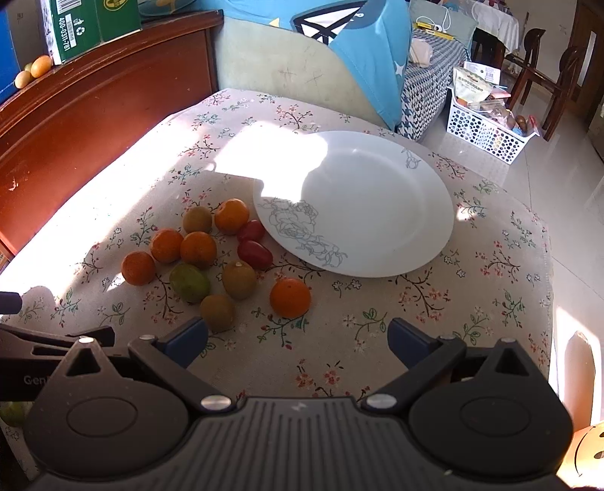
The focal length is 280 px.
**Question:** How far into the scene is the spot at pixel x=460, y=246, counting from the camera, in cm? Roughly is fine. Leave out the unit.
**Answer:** 25

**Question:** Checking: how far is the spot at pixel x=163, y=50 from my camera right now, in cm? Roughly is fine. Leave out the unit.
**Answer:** 30

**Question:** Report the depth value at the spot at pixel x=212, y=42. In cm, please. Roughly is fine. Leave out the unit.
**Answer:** 38

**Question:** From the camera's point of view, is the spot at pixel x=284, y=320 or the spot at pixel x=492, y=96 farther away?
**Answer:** spot at pixel x=492, y=96

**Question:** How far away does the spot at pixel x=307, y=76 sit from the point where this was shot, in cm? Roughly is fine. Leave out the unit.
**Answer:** 36

